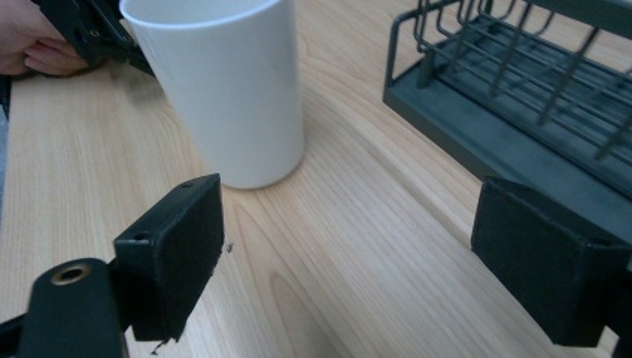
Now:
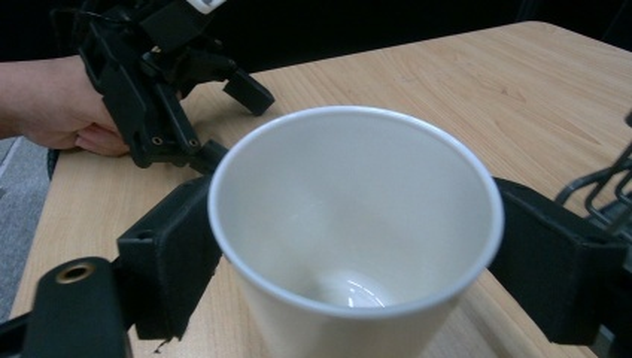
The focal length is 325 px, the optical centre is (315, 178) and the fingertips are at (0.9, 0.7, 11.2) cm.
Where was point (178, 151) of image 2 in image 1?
[115, 46]
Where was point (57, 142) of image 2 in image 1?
[7, 67]
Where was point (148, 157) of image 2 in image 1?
[90, 51]
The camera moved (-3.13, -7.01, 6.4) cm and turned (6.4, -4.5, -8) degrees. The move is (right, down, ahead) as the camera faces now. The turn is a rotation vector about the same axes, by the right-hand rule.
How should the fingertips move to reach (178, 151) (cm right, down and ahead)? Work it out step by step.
Match in image 1: (115, 46)
Lens distortion: small
With the camera's turn undone = (115, 46) rotated by (-6.4, 4.5, 8) degrees = (172, 69)
Shift in y = 69 - 151 = -82 px
Pixels from centre = 69 - 178 = -109 px
Depth = (focal length × move down - pixels from centre × move ahead) / shift = (325 × (-7.01) - (-109) × 6.4) / (-82) = (-2278.25 - (-697.6)) / (-82) = -1580.65 / (-82) = 19.3 cm
Right of the camera = (x - centre x) × depth / focal length = (178 - 315) × 19.3 / 325 = -8.1 cm
Down from the camera = (y - centre y) × depth / focal length = (151 - 178) × 19.3 / 325 = -1.6 cm
Offset = (right, down, depth) - fingertips = (-8.1, -1.6, 19.3) - (0.9, 0.7, 11.2) = (-9.0, -2.3, 8.1) cm
Between the fingers? no
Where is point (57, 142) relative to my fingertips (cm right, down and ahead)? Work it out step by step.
Match in image 1: (7, 67)
Lens distortion: small
With the camera's turn undone = (7, 67) rotated by (-6.4, 4.5, 8) degrees = (76, 76)
Shift in y = 76 - 142 = -66 px
Pixels from centre = 76 - 178 = -102 px
Depth = (focal length × move down - pixels from centre × move ahead) / shift = (325 × (-7.01) - (-102) × 6.4) / (-66) = (-2278.25 - (-652.8)) / (-66) = -1625.45 / (-66) = 24.6 cm
Right of the camera ≈ -19.7 cm
Down from the camera ≈ -2.8 cm
Offset = (right, down, depth) - fingertips = (-19.7, -2.8, 24.6) - (0.9, 0.7, 11.2) = (-20.6, -3.5, 13.4) cm
Between the fingers? no
